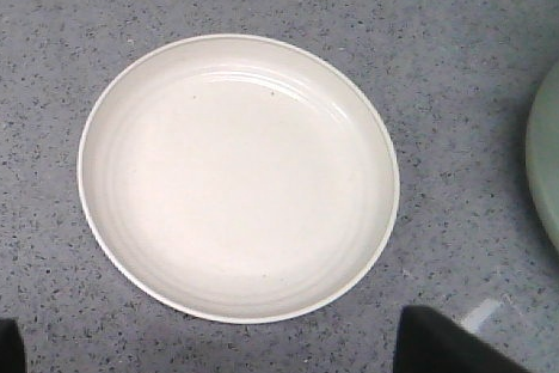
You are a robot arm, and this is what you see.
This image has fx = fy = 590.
The approach depth from the fingertips to the white plate is about 25.4 centimetres.
The white plate is positioned to the gripper's right.
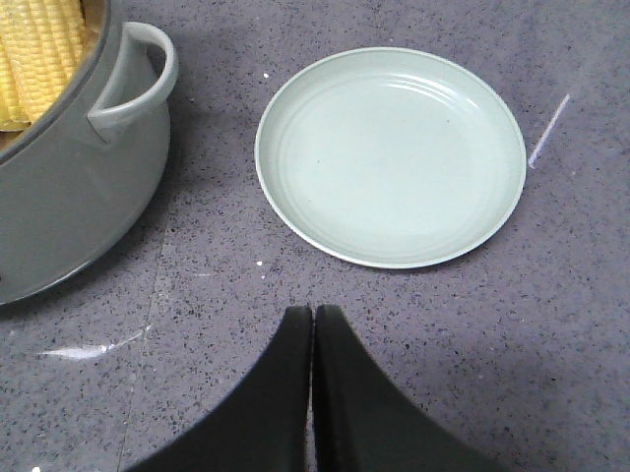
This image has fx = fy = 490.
The approach depth from the fingertips to the white plate is about 27.1 centimetres.
The pale green electric pot is positioned to the gripper's left.
